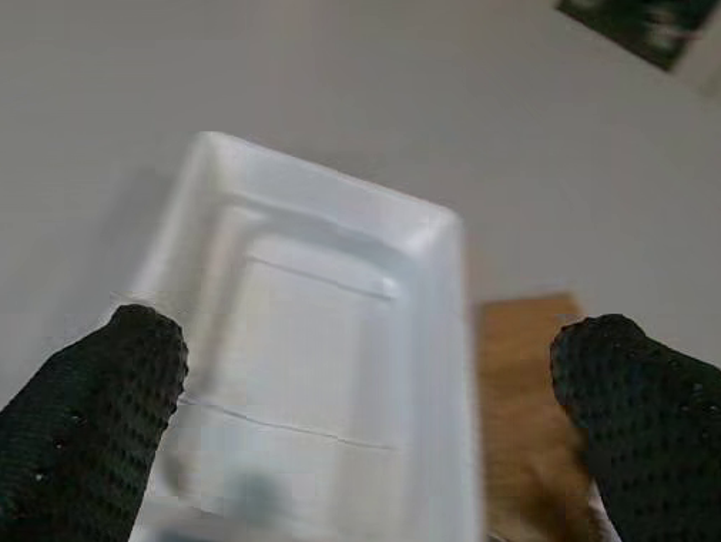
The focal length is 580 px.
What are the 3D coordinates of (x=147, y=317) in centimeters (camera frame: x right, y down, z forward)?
(-3.5, 0.8, 9.2)

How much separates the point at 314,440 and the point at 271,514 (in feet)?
0.087

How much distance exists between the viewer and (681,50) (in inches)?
35.97

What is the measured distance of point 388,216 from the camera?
0.719 feet

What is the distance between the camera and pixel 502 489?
0.173 metres

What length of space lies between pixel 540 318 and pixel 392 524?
114 mm

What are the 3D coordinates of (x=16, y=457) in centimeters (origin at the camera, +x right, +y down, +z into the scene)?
(-3.6, 2.0, 5.8)

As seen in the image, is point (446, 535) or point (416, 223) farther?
point (416, 223)

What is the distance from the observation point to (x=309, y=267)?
22.4 centimetres

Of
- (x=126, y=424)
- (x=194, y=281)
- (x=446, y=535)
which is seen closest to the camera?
(x=126, y=424)

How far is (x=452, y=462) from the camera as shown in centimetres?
15.3

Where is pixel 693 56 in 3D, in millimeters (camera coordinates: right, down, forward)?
(510, -329, 909)

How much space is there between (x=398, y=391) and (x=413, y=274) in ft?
0.161

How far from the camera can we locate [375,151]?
0.296 metres

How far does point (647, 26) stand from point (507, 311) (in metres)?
0.876

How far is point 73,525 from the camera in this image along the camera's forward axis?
62 millimetres

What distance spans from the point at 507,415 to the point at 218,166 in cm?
13.3

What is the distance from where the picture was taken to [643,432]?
0.078 metres

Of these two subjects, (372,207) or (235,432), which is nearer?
(235,432)

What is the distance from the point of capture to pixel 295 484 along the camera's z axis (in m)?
0.163

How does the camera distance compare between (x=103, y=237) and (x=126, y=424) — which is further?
(x=103, y=237)

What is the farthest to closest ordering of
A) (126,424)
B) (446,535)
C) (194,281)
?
(194,281) > (446,535) > (126,424)
